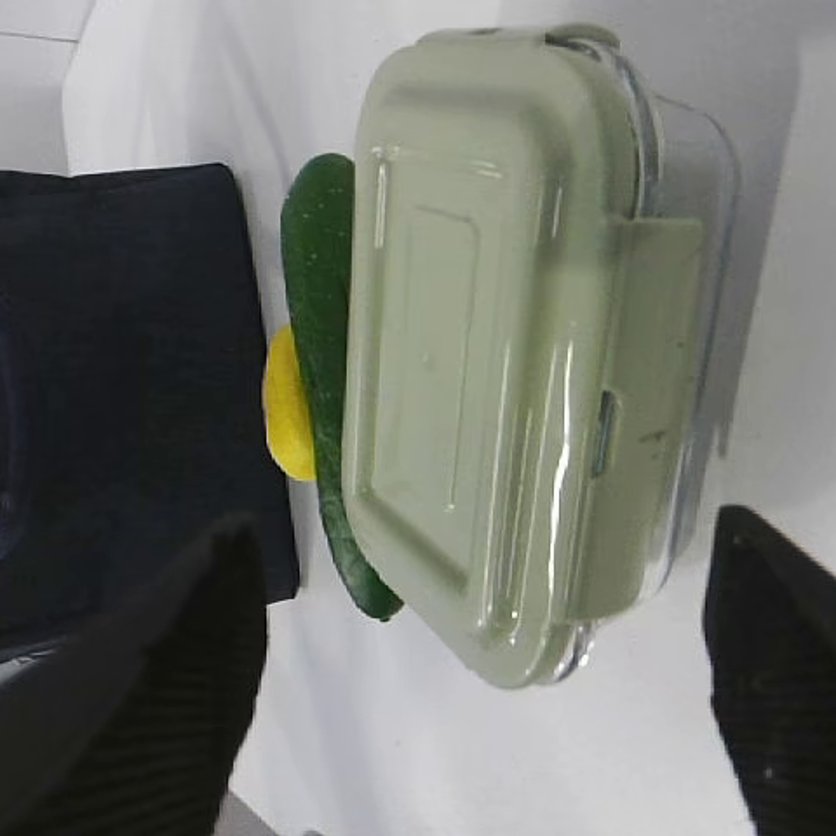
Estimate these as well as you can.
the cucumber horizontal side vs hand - Left.
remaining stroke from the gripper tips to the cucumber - 215 millimetres.
